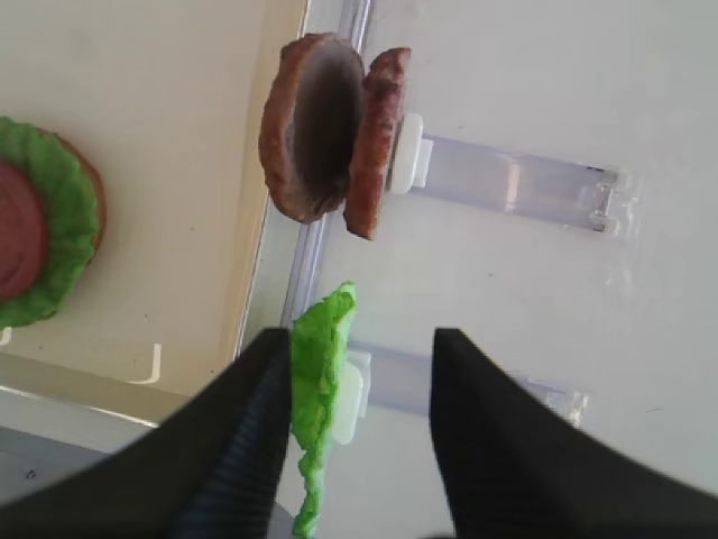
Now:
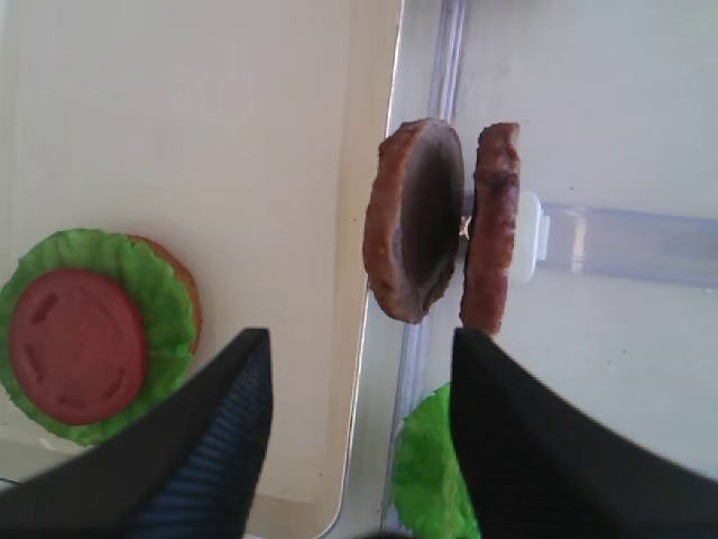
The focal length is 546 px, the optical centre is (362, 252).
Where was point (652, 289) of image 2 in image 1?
[519, 221]
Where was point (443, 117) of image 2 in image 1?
[354, 47]
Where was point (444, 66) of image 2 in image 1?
[359, 0]
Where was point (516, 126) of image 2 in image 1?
[409, 50]
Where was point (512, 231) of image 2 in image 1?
[389, 133]
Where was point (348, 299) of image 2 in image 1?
[252, 210]
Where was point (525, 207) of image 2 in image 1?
[409, 125]
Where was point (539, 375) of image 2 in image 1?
[417, 291]
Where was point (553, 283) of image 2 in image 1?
[437, 210]
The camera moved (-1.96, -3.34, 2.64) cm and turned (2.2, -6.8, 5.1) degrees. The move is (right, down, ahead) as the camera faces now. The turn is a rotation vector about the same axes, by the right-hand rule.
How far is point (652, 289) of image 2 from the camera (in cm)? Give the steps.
Match in image 1: (519, 221)
Lens distortion: small
Corrected for the turn = (519, 221) rotated by (-2.2, 6.8, -5.1) degrees = (589, 224)
Shift in y = 224 - 289 = -65 px
Pixels from centre = 224 - 252 = -28 px
Depth = (focal length · move down - pixels from centre · move ahead) / shift = (546 · (-3.34) - (-28) · 2.64) / (-65) = (-1823.64 - (-73.92)) / (-65) = -1749.72 / (-65) = 26.9 cm
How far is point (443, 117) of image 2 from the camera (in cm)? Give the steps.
Match in image 1: (354, 47)
Lens distortion: small
Corrected for the turn = (354, 47) rotated by (-2.2, 6.8, -5.1) degrees = (401, 69)
Shift in y = 69 - 117 = -48 px
Pixels from centre = 69 - 252 = -183 px
Depth = (focal length · move down - pixels from centre · move ahead) / shift = (546 · (-3.34) - (-183) · 2.64) / (-48) = (-1823.64 - (-483.12)) / (-48) = -1340.52 / (-48) = 27.9 cm
